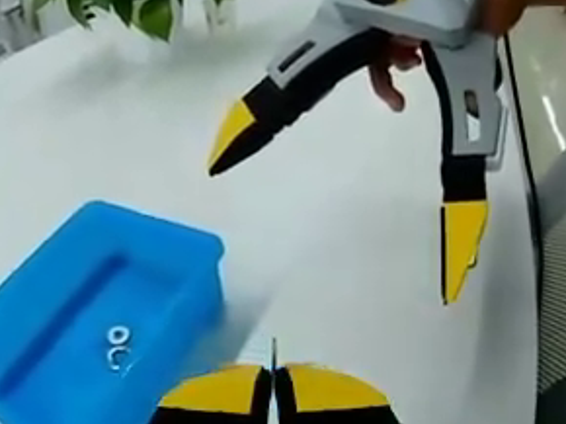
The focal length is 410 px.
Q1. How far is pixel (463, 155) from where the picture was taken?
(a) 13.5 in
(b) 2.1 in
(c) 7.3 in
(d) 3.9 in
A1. c

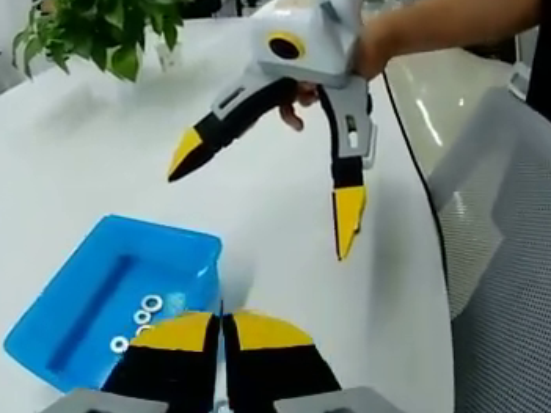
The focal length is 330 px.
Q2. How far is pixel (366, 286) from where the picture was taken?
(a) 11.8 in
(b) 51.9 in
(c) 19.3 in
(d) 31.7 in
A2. a

